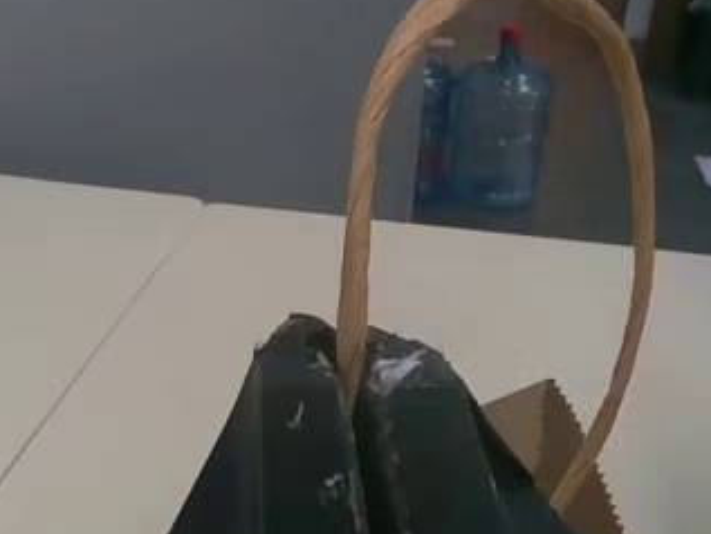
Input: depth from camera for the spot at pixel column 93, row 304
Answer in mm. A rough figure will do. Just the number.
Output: 538
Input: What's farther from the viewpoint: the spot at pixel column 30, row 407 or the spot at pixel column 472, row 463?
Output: spot at pixel column 30, row 407
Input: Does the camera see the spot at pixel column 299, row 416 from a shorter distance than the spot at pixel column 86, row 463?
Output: Yes
